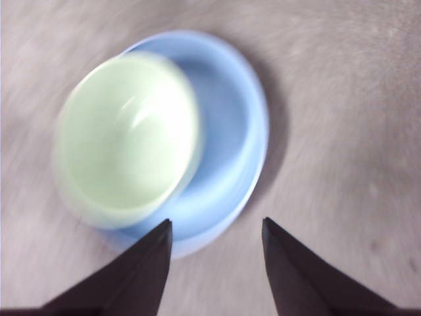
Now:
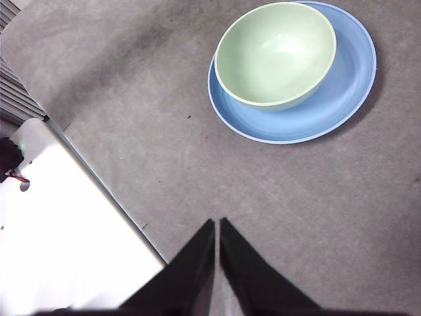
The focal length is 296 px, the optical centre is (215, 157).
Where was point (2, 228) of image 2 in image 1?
out of view
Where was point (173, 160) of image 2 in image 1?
hidden
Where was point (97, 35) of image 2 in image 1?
out of view
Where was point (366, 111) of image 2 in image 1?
[278, 164]
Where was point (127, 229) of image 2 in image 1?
out of view
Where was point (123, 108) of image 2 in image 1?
[6, 235]
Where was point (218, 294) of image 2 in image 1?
out of view
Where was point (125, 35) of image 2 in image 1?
out of view
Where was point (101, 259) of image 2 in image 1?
out of view
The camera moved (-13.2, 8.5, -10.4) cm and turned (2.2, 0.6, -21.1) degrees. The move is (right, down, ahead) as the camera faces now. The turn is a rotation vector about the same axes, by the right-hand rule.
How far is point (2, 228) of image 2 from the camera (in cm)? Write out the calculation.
In image 1: out of view, so can't triangulate
Depth ≈ 45.4 cm
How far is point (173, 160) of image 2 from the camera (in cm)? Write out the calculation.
In image 1: hidden, so can't triangulate
Depth ≈ 40.0 cm
